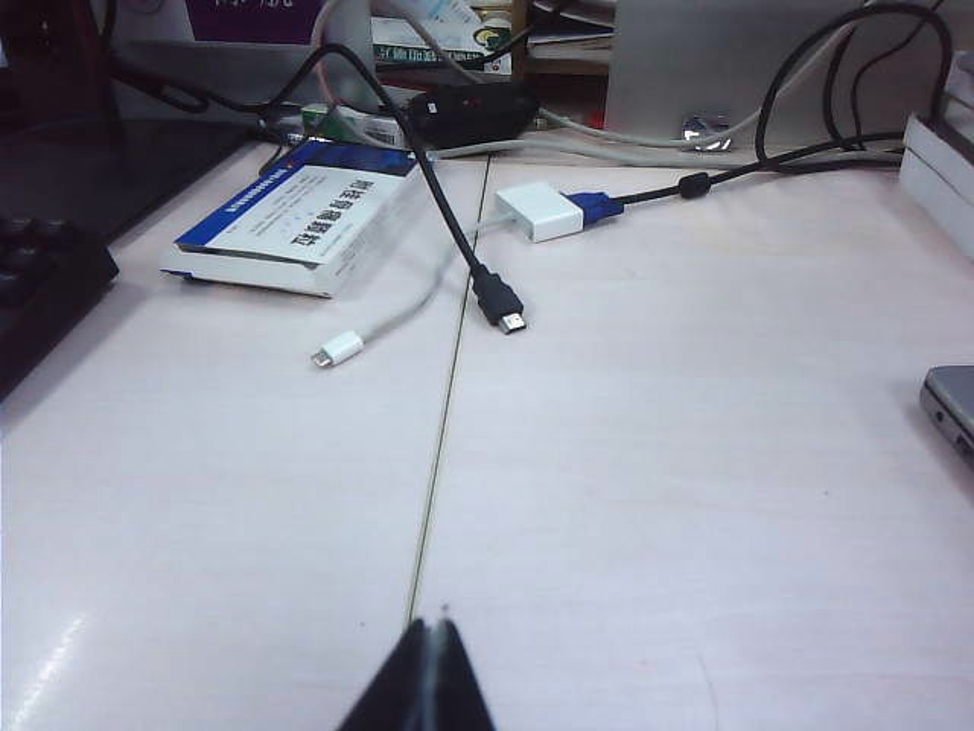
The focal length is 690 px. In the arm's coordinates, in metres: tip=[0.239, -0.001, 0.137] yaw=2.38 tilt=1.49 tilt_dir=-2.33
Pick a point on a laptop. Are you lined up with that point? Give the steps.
Laptop: at (950, 410)
Going straight down, the gripper lands: below the picture
Offset right in the picture ≈ 0.203 m
Offset up in the picture ≈ 0.188 m
Picture right, in the arm's axes = (cos(yaw), sin(yaw)) = (cos(2.38), sin(2.38)) = (-0.724, 0.690)
Picture up, in the arm's axes = (-sin(yaw), cos(yaw)) = (-0.690, -0.724)
Move = offset right × picture right + offset up × picture up = 0.203 × (-0.724, 0.690) + 0.188 × (-0.690, -0.724) = (-0.277, 0.004) m
Goal = tip + move = (0.239, -0.001) + (-0.277, 0.004) = (-0.038, 0.003) m
Distance to move = √((-0.277)² + 0.004²) = 0.277 m
Lined up (within 0.02 m)? 0.277 ≥ 0.02, so no
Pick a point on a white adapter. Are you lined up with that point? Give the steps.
White adapter: at (539, 212)
Going straight down, the gripper lands: below the picture
Offset right in the picture ≈ 0.029 m
Offset up in the picture ≈ 0.385 m
Picture right, in the arm's axes = (cos(yaw), sin(yaw)) = (cos(2.38), sin(2.38)) = (-0.724, 0.690)
Picture up, in the arm's axes = (-sin(yaw), cos(yaw)) = (-0.690, -0.724)
Move = offset right × picture right + offset up × picture up = 0.029 × (-0.724, 0.690) + 0.385 × (-0.690, -0.724) = (-0.287, -0.259) m
Goal = tip + move = (0.239, -0.001) + (-0.287, -0.259) = (-0.048, -0.260) m
Distance to move = √((-0.287)² + (-0.259)²) = 0.387 m
Lined up (within 0.02 m)? 0.387 ≥ 0.02, so no
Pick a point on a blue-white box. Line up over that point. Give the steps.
Blue-white box: at (299, 215)
Going straight down, the gripper lands: below the picture
Offset right in the picture ≈ -0.121 m
Offset up in the picture ≈ 0.352 m
Picture right, in the arm's axes = (cos(yaw), sin(yaw)) = (cos(2.38), sin(2.38)) = (-0.724, 0.690)
Picture up, in the arm's axes = (-sin(yaw), cos(yaw)) = (-0.690, -0.724)
Move = offset right × picture right + offset up × picture up = -0.121 × (-0.724, 0.690) + 0.352 × (-0.690, -0.724) = (-0.155, -0.338) m
Goal = tip + move = (0.239, -0.001) + (-0.155, -0.338) = (0.084, -0.339) m
Distance to move = √((-0.155)² + (-0.338)²) = 0.372 m
Lined up to begin with (within 0.02 m)? 0.372 ≥ 0.02, so no
